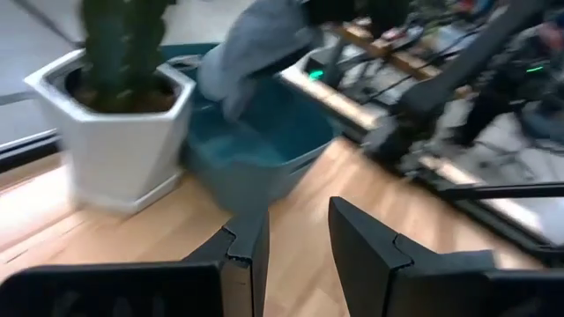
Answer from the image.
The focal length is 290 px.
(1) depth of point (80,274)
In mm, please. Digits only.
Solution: 34
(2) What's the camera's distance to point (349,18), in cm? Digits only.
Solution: 32.8
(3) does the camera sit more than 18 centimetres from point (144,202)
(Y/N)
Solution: Y
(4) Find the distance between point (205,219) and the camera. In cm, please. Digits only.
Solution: 37.3
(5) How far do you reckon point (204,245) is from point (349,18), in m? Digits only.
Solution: 0.333
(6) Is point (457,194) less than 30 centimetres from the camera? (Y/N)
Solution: N
